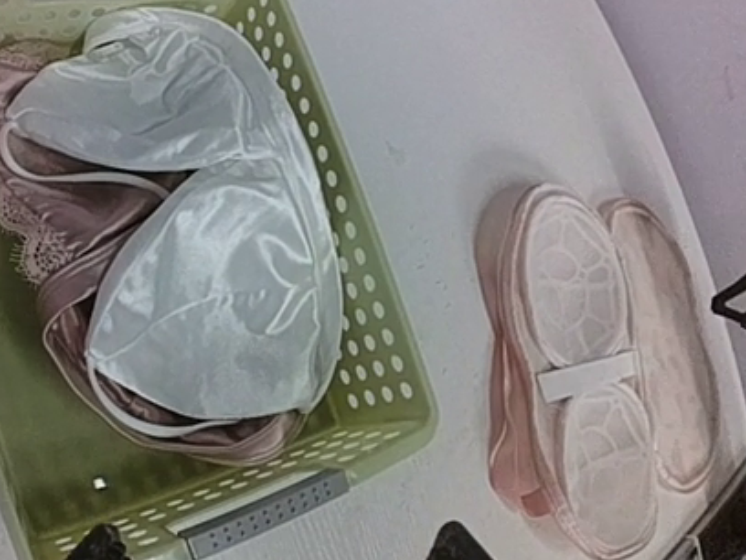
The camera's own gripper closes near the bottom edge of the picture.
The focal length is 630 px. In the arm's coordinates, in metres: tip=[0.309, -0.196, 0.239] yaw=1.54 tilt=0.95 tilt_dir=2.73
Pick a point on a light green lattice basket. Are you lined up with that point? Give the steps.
Light green lattice basket: pixel (68, 474)
Going straight down, the gripper lands at: (67, 506)
Gap right in the picture ≈ 0.000 m
Gap up in the picture ≈ 0.016 m
Picture right, in the arm's axes = (cos(yaw), sin(yaw)) = (cos(1.54), sin(1.54)) = (0.031, 1.000)
Picture up, in the arm's axes = (-sin(yaw), cos(yaw)) = (-1.000, 0.031)
Move = gap right * picture right + gap up * picture up = 0.000 * (0.031, 1.000) + 0.016 * (-1.000, 0.031) = (-0.016, 0.000) m
Target = tip + move = (0.309, -0.196) + (-0.016, 0.000) = (0.293, -0.196) m
Length of the move = sqrt((-0.016)^2 + 0.000^2) = 0.016 m
Lined up (within 0.02 m)? 0.016 < 0.02, so yes
